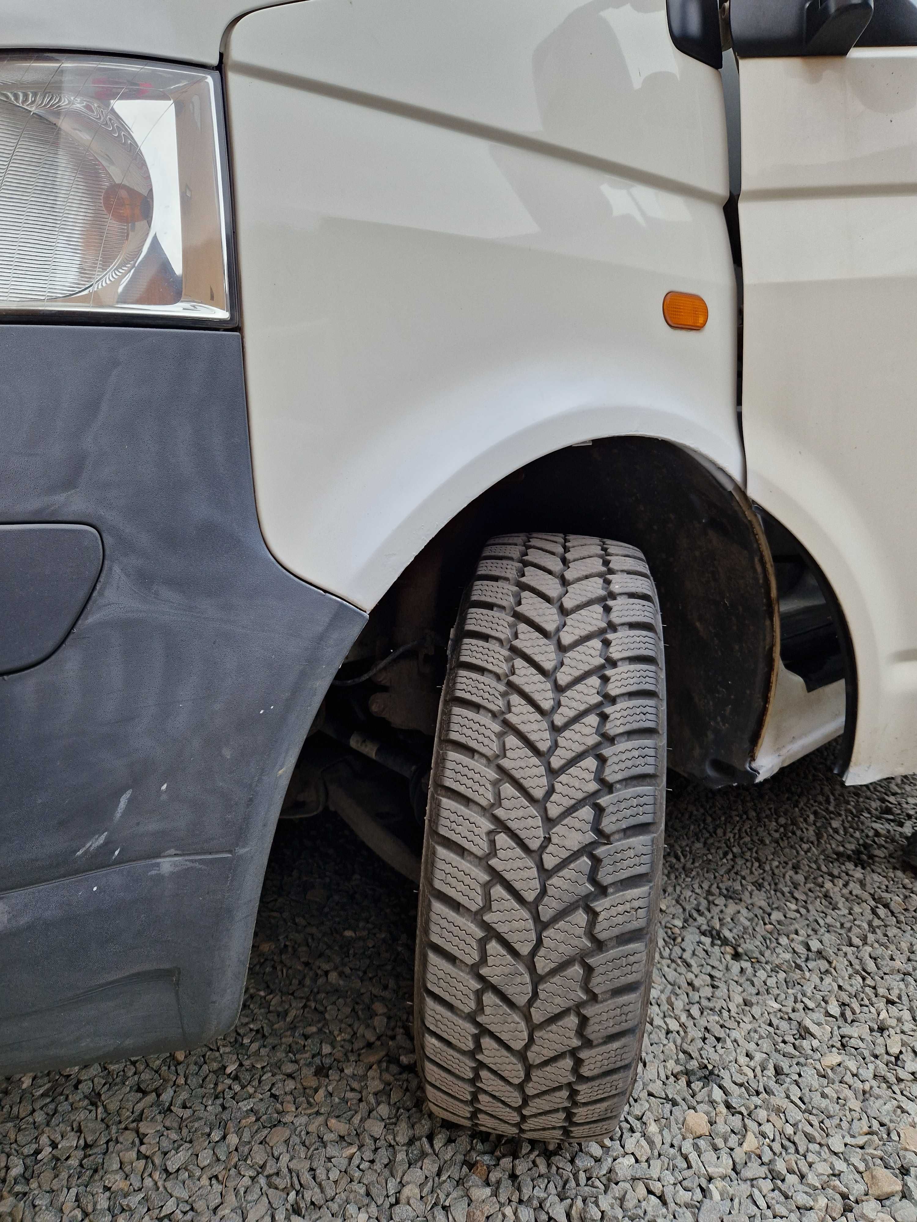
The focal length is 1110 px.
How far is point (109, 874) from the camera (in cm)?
95.5
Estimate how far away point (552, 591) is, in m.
1.23
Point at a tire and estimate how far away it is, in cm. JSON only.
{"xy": [542, 842], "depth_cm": 115.9}
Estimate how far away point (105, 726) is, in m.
0.93
